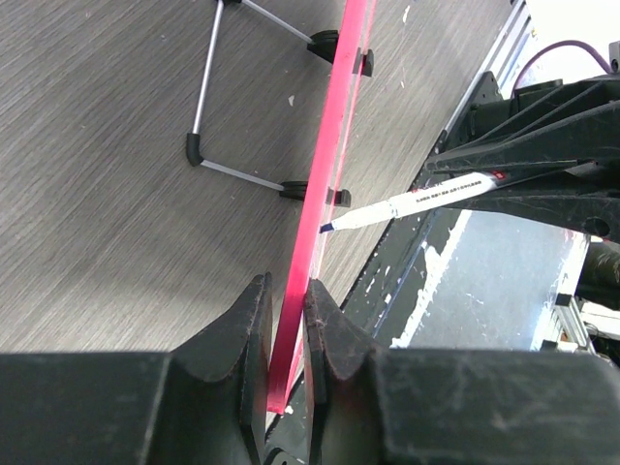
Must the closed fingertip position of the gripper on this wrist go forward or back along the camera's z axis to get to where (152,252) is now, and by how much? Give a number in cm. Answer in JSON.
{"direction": "forward", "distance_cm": 16.5}

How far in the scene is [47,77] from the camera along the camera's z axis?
0.265 m

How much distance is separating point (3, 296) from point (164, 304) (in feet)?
0.349

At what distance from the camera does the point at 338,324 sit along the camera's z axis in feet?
0.325

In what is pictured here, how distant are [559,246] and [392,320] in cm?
56.6

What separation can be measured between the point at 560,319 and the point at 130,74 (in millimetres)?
930

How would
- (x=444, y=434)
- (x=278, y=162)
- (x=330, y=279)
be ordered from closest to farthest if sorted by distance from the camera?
(x=444, y=434) < (x=278, y=162) < (x=330, y=279)

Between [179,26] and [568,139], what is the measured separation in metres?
0.289

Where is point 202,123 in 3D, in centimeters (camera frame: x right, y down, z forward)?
(-8.8, -9.0, 34.1)

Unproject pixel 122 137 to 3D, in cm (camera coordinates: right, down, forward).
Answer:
(-13.6, -6.9, 29.7)

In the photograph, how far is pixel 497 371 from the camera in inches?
1.33

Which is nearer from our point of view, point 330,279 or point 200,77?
point 200,77

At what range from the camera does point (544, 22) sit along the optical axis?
2.542 ft

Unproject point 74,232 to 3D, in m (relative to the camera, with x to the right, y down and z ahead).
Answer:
(-0.161, 0.000, 0.277)

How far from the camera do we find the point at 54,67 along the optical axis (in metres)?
0.267

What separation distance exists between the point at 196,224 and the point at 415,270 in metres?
0.309

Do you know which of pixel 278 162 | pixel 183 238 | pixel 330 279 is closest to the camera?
pixel 183 238

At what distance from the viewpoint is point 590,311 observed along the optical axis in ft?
11.943

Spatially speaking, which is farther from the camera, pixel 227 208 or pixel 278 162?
pixel 278 162

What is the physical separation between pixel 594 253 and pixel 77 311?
3736 mm

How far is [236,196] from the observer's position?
1.194 feet

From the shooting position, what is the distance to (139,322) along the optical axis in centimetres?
30.8

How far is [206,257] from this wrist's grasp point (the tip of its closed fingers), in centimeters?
21.1

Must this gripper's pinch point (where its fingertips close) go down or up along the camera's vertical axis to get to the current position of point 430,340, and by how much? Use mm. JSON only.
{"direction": "down", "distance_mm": 126}

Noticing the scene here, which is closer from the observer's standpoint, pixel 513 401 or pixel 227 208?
pixel 513 401

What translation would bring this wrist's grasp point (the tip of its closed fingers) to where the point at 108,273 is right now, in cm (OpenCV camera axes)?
(-13.5, 1.1, 14.3)

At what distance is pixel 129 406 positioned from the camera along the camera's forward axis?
0.031 m
